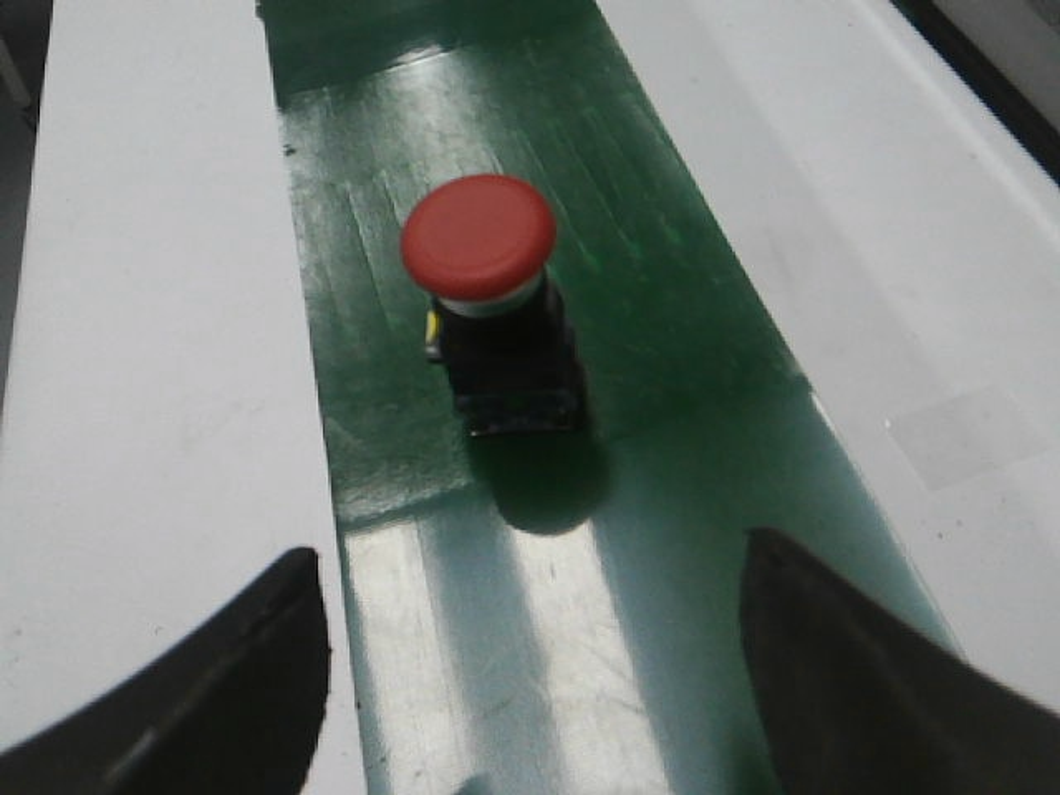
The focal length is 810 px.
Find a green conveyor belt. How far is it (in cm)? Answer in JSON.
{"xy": [542, 580], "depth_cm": 22.1}
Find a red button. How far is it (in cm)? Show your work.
Location: (481, 236)
Edges: (409, 272), (545, 204)
Span in the image = sqrt((545 - 409)^2 + (272 - 204)^2) = 152 px
Physical span: about 3.5 cm
Distance from the camera = focal length * physical span / span in the image = 810 * 3.5 / 152 = 18.7 cm
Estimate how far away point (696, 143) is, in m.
0.40
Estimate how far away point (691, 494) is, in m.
0.23
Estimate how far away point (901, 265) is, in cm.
34.6
